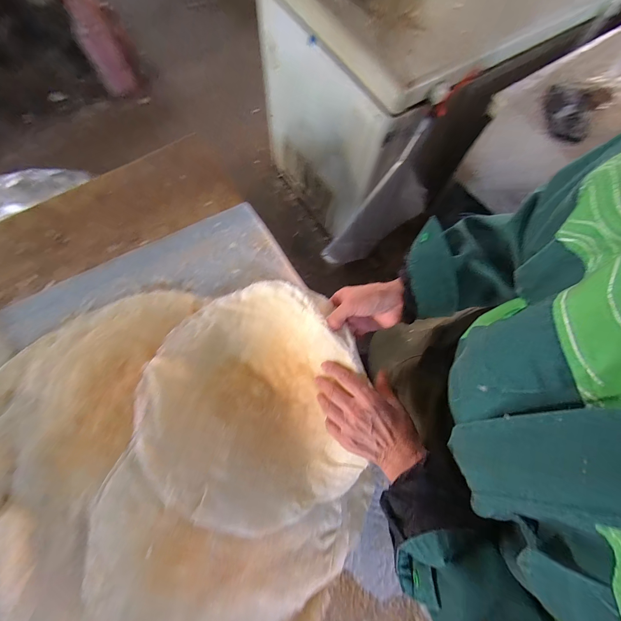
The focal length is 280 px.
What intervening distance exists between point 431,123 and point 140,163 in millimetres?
811

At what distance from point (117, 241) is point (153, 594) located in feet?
1.948

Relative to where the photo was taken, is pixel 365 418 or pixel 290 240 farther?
pixel 290 240

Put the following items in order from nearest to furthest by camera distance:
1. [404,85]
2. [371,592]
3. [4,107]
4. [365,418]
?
1. [365,418]
2. [371,592]
3. [404,85]
4. [4,107]

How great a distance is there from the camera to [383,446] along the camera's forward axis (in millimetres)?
329

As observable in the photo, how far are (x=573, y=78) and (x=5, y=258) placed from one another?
57.22 inches

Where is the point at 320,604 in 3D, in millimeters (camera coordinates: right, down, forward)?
(15, 443, 413)

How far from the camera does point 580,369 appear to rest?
168 mm

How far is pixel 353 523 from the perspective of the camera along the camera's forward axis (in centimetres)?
43.9

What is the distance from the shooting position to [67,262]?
1.819ft

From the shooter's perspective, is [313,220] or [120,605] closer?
[120,605]

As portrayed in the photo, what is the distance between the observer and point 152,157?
2.025 feet

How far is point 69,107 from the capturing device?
164.6cm

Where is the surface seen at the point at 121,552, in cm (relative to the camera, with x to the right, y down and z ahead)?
(-26.4, 33.8, 37.9)

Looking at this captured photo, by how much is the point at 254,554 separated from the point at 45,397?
1.322ft

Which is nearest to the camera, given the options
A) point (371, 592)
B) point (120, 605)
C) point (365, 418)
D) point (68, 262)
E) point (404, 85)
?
point (365, 418)

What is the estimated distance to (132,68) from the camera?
1.725m

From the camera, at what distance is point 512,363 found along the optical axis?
195 mm

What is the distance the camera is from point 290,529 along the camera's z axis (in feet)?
1.328

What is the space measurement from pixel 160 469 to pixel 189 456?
4.2 cm

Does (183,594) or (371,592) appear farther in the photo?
(371,592)

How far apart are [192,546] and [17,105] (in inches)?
92.43

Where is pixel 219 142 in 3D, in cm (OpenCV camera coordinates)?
(-61.5, -113.8, 187.5)
